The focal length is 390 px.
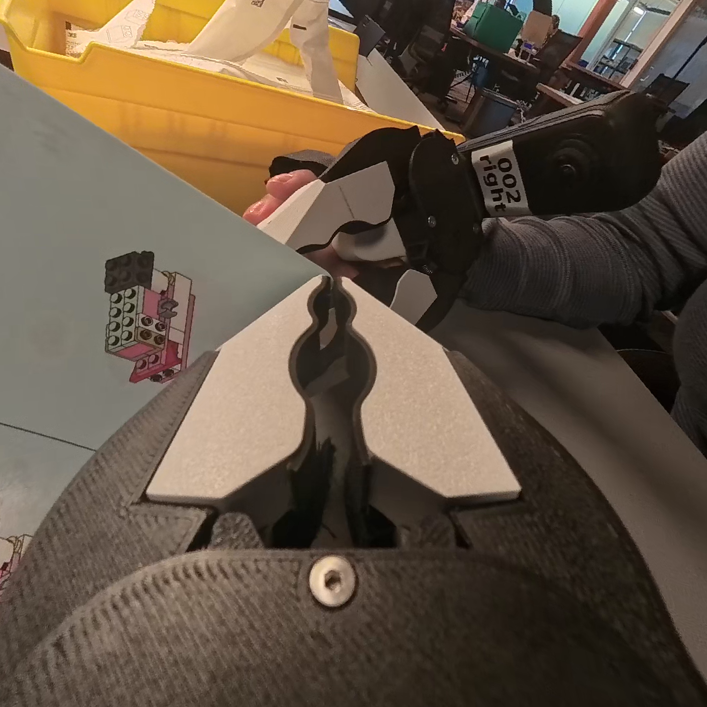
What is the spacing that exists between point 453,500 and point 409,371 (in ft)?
0.106

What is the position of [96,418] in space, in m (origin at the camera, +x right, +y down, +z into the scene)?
(-0.084, 0.020, 0.125)

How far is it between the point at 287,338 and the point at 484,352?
218 mm

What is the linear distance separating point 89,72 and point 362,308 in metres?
0.187

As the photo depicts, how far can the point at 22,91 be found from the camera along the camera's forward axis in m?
0.089

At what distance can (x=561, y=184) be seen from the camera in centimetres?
17.0

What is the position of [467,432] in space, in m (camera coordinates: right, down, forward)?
(0.022, 0.015, 0.079)

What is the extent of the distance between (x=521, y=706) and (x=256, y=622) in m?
0.030

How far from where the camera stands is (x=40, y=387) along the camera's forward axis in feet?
0.373

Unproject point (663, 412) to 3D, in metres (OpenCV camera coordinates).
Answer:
(0.242, 0.043, 0.319)

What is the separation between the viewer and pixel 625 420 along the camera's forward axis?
295mm

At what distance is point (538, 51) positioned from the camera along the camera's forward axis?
11.764 feet

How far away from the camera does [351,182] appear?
159 millimetres

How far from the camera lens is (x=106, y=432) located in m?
0.131

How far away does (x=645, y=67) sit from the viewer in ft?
15.646

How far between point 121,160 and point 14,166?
25mm

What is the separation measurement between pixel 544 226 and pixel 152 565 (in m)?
0.342

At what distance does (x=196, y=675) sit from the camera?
0.045 metres
